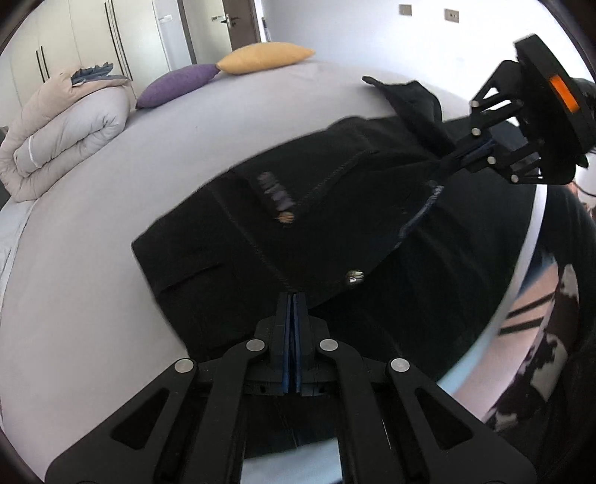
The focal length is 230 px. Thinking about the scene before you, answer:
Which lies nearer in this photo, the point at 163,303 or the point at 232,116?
the point at 163,303

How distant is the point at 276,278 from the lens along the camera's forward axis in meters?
0.194

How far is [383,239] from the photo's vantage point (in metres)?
0.199

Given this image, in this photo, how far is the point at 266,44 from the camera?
0.785m

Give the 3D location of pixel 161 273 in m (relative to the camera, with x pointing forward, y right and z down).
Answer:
(0.205, -0.133, 0.032)

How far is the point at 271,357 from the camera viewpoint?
0.078 metres

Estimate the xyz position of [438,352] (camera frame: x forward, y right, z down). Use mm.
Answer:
(152, 122, 94)

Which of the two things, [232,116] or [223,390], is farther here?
[232,116]

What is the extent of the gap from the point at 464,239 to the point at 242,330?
24.6cm

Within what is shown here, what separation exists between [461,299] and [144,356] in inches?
12.31

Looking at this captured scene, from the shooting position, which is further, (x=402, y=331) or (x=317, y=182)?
(x=317, y=182)

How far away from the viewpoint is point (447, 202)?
236mm

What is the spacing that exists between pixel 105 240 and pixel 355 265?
38.2 centimetres

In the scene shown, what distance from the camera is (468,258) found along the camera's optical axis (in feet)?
0.632

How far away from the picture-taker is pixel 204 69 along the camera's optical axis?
829 mm

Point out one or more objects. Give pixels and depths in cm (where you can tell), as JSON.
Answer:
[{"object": "purple pillow", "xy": [175, 86], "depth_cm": 77.1}, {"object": "pale bed", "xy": [93, 231]}, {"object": "yellow pillow", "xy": [265, 58], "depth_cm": 78.6}, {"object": "metal button", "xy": [354, 277], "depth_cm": 19.0}, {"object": "rolled duvet", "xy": [63, 138]}, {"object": "black pants", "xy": [231, 231], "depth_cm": 22.2}]

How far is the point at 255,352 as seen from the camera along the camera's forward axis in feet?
0.257

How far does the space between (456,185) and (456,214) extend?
0.183ft
